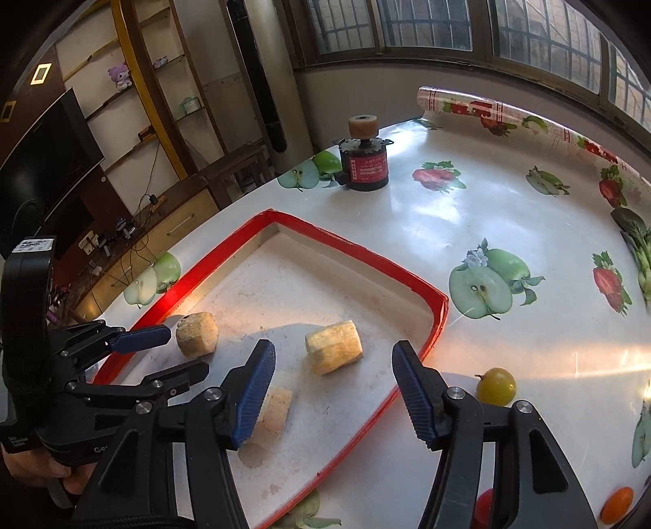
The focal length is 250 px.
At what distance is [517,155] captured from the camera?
0.313 m

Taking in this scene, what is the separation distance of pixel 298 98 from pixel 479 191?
1.810m

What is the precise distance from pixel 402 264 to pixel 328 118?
6.147 feet

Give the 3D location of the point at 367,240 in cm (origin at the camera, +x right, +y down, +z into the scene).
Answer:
(3.5, -3.9, 24.3)

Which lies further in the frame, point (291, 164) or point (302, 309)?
point (291, 164)

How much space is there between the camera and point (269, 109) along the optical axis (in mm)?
1436

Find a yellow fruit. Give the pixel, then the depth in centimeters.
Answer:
(495, 387), 12.0 centimeters

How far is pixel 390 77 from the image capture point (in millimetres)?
1051

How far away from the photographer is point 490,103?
0.901 feet

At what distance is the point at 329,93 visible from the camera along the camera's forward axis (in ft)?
4.724

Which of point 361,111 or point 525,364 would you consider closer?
point 525,364

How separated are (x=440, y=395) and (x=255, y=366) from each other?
73mm

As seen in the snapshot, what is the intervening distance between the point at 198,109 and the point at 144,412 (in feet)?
6.597

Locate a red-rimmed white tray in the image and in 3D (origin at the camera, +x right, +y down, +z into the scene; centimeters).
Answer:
(440,309), at (7.2, 2.0, 15.5)

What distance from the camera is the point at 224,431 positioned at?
62mm

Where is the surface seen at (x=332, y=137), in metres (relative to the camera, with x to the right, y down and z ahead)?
(0.001, -1.140, 1.769)

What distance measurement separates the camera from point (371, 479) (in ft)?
0.388

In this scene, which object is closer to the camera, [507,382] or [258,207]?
[507,382]

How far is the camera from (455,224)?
0.235 m
